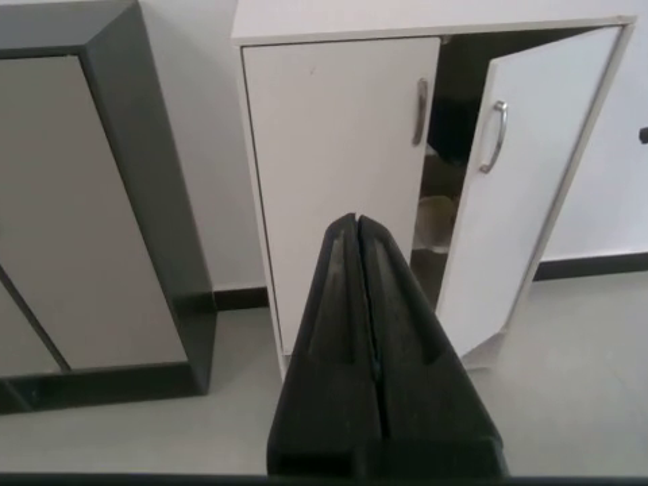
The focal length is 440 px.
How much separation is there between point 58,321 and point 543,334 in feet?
3.440

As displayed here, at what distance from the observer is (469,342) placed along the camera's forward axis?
884 millimetres

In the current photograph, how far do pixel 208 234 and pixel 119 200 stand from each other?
0.375m

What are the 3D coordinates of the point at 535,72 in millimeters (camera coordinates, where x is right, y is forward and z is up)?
(278, 584, 225)

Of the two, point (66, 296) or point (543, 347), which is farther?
point (543, 347)

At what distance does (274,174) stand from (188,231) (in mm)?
368

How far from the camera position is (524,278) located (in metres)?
0.829

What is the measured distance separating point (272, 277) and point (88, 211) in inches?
11.80

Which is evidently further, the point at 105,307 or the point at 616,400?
the point at 616,400

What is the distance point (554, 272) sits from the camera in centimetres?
120.4

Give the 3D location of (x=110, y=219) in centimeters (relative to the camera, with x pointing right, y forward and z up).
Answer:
(-31.5, 64.7, 3.5)

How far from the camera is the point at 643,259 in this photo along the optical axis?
4.004 ft

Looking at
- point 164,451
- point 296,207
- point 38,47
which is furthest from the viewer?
point 164,451

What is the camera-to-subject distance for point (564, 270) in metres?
1.206

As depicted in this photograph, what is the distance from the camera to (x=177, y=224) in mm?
841

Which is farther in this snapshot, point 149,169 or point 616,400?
point 616,400

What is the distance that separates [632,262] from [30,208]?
1.411m

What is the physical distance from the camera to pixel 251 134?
58.2 centimetres

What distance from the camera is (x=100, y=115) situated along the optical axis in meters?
0.554

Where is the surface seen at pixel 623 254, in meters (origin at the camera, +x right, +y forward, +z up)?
(0.821, 1.209, -0.032)

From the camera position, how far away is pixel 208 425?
0.908 metres

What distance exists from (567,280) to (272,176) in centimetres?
93.8

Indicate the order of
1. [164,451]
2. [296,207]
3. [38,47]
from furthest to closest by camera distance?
[164,451] > [296,207] > [38,47]
